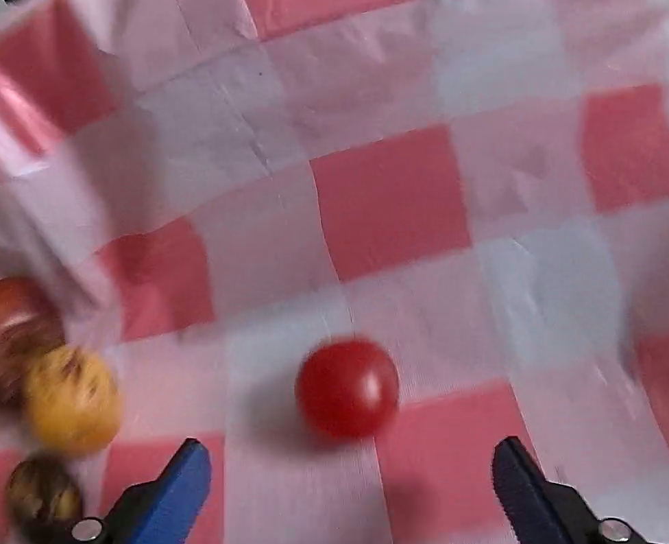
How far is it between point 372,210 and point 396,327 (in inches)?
1.90

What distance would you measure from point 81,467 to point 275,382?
0.098 metres

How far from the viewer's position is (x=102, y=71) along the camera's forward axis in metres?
0.124

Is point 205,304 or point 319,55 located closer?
point 319,55

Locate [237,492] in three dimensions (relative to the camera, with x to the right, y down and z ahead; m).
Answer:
(-0.036, 0.078, 0.134)

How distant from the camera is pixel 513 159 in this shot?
15.3 cm

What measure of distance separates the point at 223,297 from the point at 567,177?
15.7 cm

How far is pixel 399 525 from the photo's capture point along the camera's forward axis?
118 mm

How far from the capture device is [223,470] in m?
0.142

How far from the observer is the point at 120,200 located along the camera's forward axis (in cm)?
16.5

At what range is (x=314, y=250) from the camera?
174mm

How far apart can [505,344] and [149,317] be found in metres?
0.166

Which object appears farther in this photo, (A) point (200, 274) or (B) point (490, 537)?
(A) point (200, 274)

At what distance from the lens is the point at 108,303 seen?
197 millimetres

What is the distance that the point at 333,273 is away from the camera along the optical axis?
0.176 m

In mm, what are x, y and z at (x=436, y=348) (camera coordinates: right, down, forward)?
(41, 30, 163)

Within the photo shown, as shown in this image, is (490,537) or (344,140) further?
(344,140)

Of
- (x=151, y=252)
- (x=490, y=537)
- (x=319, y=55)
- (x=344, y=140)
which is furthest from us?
(x=151, y=252)

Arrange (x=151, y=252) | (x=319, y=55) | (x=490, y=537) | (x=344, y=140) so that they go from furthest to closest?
(x=151, y=252), (x=344, y=140), (x=319, y=55), (x=490, y=537)

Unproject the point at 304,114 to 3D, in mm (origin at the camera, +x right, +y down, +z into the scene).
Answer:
(-11, -58, 148)

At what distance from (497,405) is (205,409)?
4.64 inches

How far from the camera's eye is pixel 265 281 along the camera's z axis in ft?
0.592

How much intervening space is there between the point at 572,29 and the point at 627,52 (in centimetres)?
3.0
